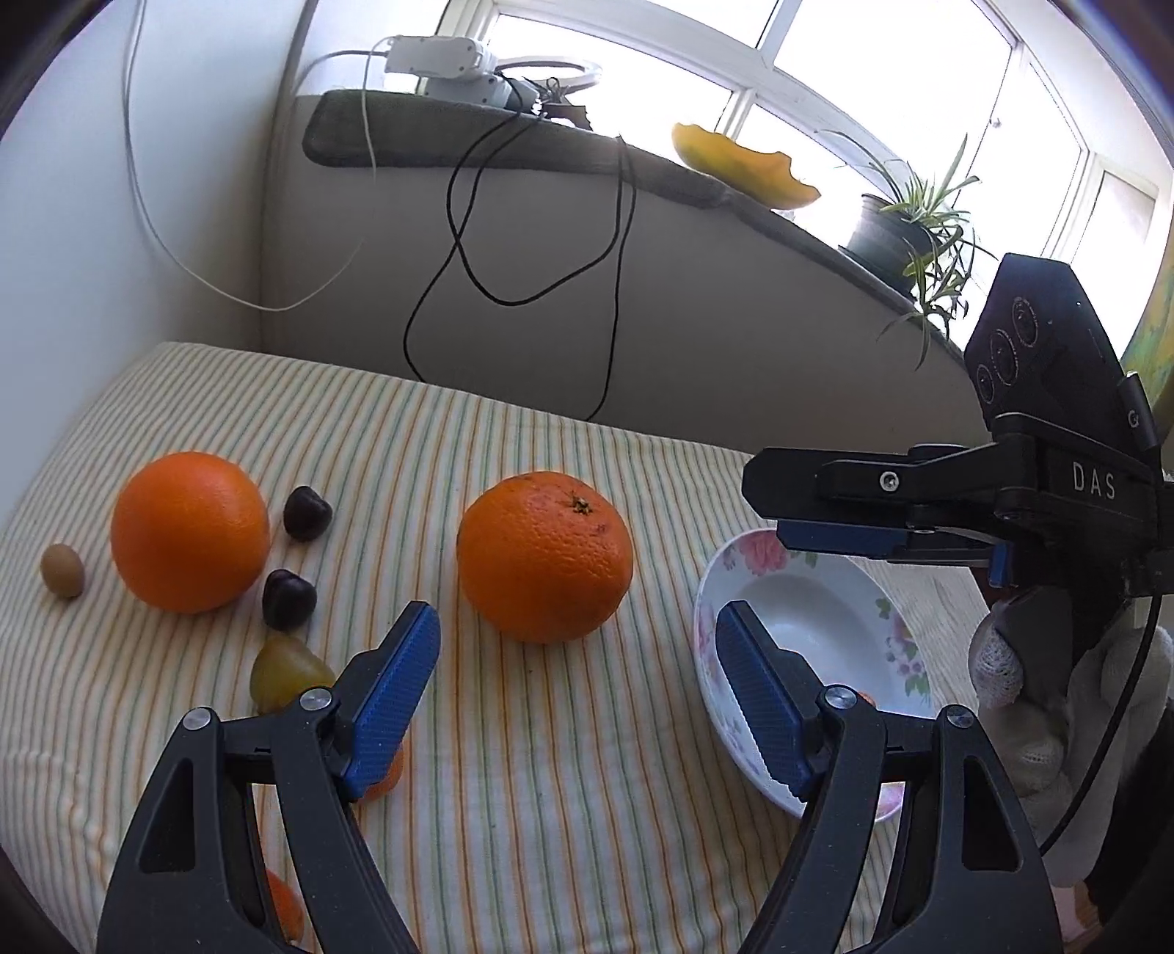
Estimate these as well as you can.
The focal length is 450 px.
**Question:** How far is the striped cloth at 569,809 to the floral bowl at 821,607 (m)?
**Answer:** About 0.192m, straight-line.

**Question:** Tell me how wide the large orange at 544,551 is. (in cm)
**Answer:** My estimate is 6.9cm.

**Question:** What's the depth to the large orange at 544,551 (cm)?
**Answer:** Close to 15.9cm.

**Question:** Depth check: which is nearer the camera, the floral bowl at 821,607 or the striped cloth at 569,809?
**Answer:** It looks like the striped cloth is nearer.

